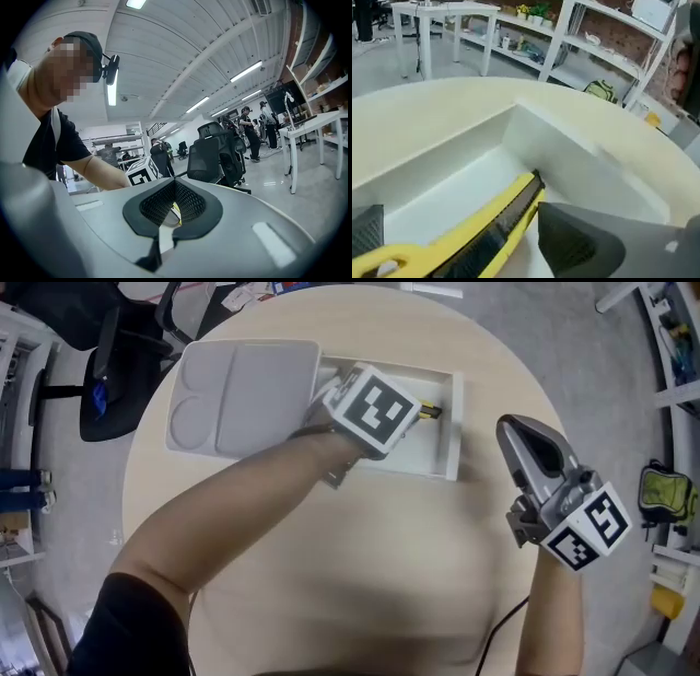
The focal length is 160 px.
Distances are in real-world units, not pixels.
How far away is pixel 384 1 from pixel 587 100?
4226mm

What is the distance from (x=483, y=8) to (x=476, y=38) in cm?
118.3

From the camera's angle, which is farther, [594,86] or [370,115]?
[594,86]

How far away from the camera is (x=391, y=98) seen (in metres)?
0.174

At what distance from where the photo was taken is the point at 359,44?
1553 mm

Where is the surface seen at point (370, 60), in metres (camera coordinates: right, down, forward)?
(-1.949, -1.051, 1.358)

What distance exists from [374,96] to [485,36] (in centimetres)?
262.7

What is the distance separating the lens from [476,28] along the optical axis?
2.481 metres

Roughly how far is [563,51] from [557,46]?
558mm

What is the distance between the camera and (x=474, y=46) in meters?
2.384

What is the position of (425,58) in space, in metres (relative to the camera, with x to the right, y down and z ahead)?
(-0.706, -0.612, 0.983)

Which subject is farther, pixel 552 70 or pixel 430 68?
pixel 552 70

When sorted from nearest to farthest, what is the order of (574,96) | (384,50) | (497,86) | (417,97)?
(417,97) < (497,86) < (574,96) < (384,50)

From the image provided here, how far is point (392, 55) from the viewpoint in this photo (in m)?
1.565

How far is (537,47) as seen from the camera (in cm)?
222.4

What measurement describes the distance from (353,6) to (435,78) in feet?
6.896

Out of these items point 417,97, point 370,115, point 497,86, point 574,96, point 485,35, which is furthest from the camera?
point 485,35

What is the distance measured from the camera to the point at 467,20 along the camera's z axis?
252.5 cm

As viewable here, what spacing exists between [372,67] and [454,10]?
4.578 feet

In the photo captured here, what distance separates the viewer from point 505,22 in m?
2.253

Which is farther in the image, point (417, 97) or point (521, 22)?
point (521, 22)

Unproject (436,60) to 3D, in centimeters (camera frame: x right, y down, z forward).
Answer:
(-111.1, -105.1, 180.4)

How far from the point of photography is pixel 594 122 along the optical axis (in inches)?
11.86
